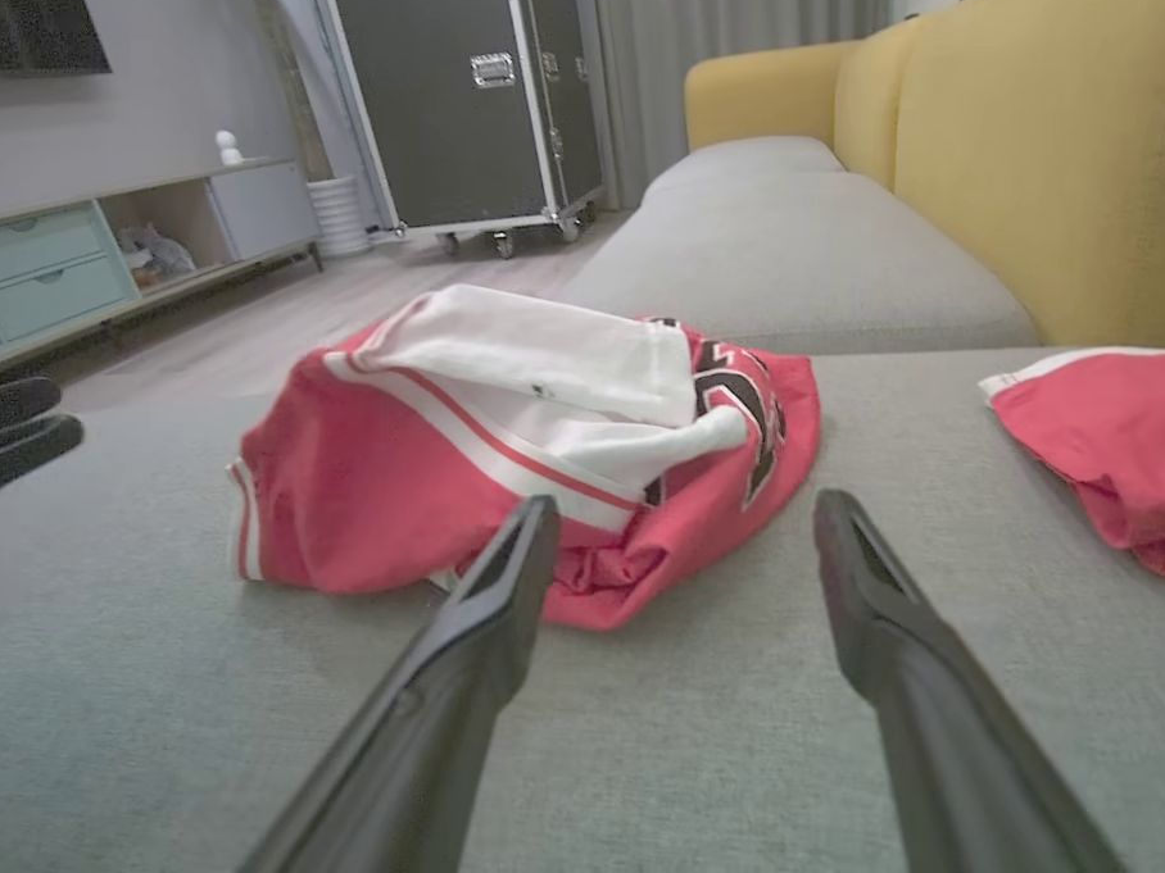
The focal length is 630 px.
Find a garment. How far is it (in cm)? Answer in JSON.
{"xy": [502, 396], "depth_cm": 22.3}
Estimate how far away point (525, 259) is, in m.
2.64
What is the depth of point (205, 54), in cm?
260.1
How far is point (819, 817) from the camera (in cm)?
17.2
